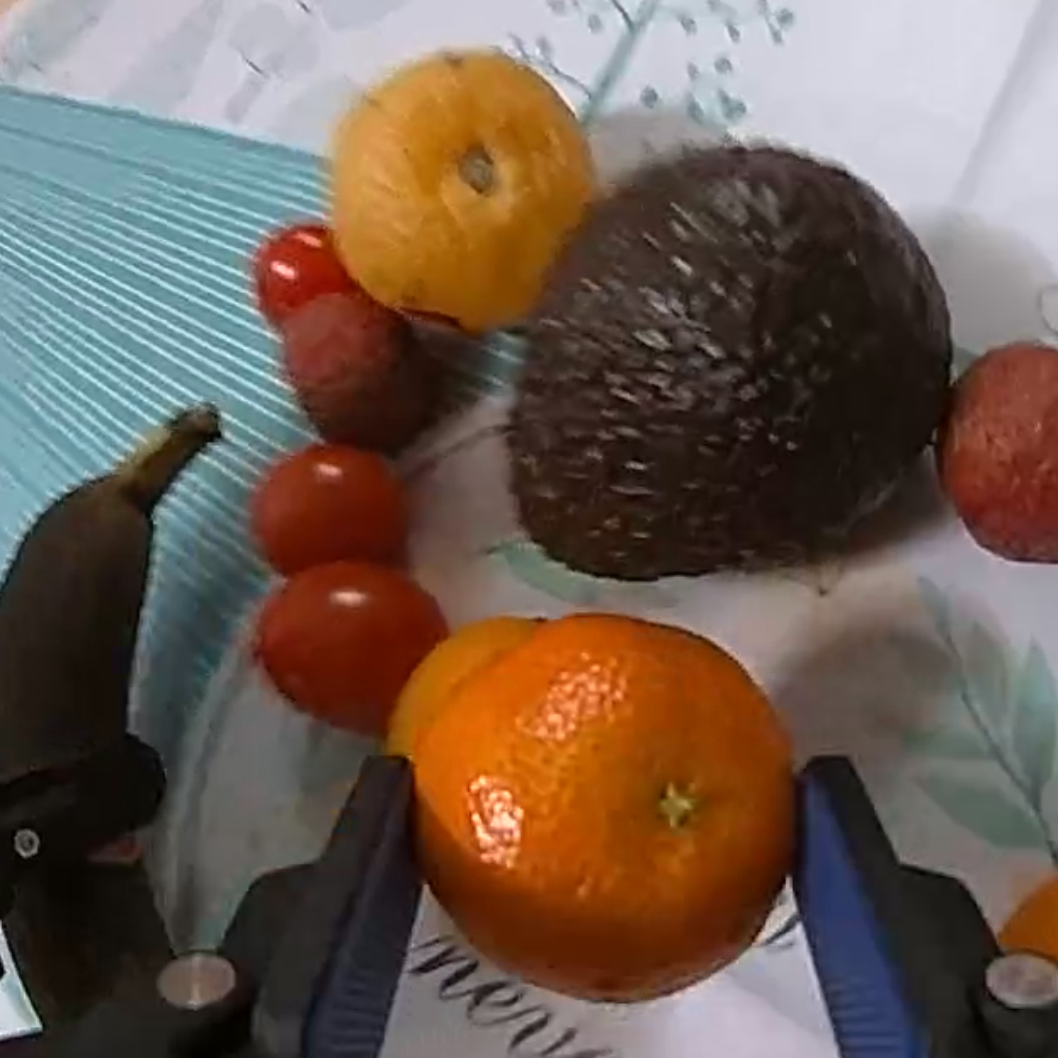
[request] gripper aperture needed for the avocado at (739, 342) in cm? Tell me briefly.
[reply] Looks like 6.0 cm.
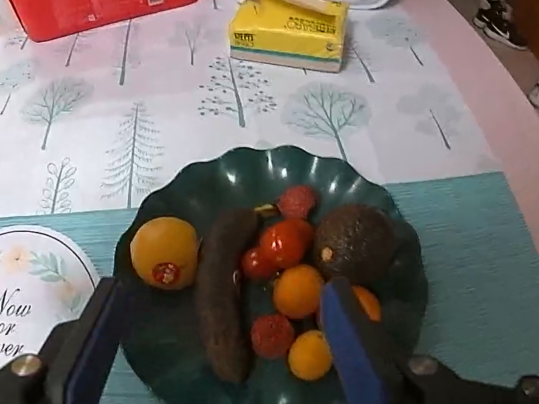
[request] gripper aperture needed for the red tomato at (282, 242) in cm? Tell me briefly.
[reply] Looks like 3.3 cm.
